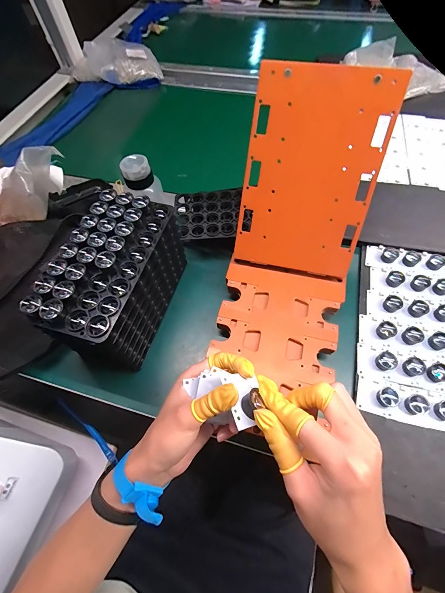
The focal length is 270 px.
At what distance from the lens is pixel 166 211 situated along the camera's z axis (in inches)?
13.79

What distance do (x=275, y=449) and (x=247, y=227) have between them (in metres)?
0.283

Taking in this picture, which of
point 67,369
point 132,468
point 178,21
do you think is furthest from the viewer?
point 178,21

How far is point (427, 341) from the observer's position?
0.364 m

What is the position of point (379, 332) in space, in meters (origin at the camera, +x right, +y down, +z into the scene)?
(0.215, 0.050, 0.370)

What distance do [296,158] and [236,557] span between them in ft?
1.781

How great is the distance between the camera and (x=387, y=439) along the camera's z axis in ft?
1.043

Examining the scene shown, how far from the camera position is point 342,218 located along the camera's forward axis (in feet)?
1.143

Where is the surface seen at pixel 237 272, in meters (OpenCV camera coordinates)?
(0.022, -0.037, 0.404)

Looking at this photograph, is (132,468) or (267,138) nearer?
(132,468)

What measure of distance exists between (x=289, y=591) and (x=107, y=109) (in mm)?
1021

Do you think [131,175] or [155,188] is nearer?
[131,175]

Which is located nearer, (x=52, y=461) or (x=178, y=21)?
(x=52, y=461)

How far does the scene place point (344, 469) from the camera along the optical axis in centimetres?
17.8

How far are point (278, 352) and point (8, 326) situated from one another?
0.395 meters

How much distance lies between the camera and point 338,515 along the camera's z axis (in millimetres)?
183

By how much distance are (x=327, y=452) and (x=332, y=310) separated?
228 mm

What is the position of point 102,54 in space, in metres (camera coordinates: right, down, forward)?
(-0.333, -0.674, 0.750)

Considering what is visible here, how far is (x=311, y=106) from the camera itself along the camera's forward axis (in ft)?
1.018

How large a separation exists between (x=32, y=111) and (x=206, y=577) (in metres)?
1.060

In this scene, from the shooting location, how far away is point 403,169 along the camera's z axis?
512 mm

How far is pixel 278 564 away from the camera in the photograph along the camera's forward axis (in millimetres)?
362

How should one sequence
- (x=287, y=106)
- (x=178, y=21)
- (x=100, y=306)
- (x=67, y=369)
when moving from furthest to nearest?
(x=178, y=21) > (x=67, y=369) > (x=287, y=106) > (x=100, y=306)
